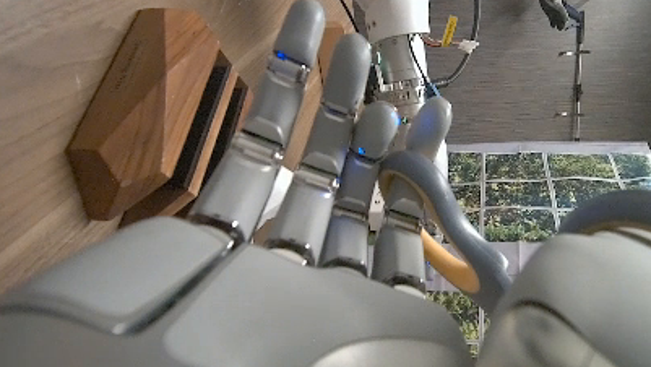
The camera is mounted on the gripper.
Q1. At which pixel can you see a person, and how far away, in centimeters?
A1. I can't find the person in this picture.

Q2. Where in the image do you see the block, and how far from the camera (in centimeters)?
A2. column 161, row 106, 27.3 cm

